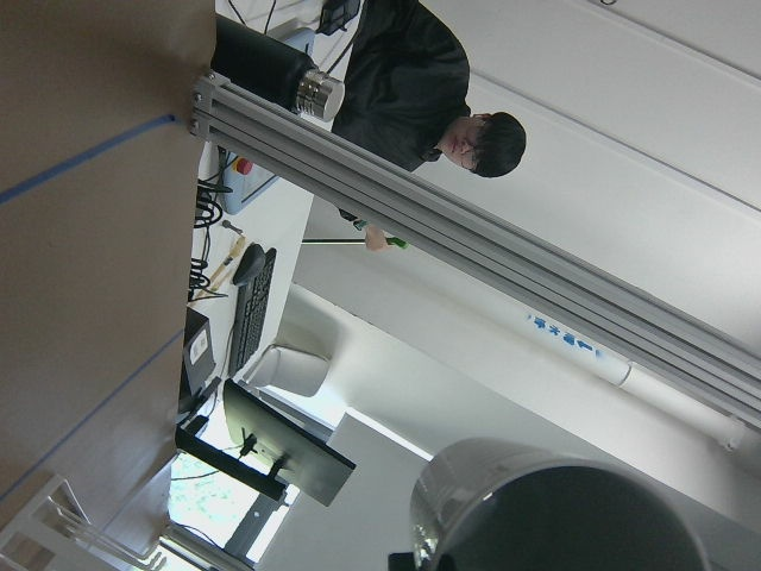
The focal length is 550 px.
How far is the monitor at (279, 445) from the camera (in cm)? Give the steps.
Physical span ≈ 30.5 cm
Edge pixels: (225, 408), (340, 486)
Apparent span = √((340 - 225)² + (486 - 408)²) = 139 px
Distance from the camera = focal length · physical span / apparent span = 550 · 30.5 / 139 = 120.7 cm
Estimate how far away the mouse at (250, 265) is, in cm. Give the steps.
Physical span ≈ 10.3 cm
Edge pixels: (240, 286), (260, 246)
Apparent span = √((260 - 240)² + (286 - 246)²) = 45 px
Distance from the camera = focal length · physical span / apparent span = 550 · 10.3 / 45 = 125.9 cm
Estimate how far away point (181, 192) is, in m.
0.652
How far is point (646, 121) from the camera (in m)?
2.243
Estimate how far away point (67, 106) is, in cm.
43.2
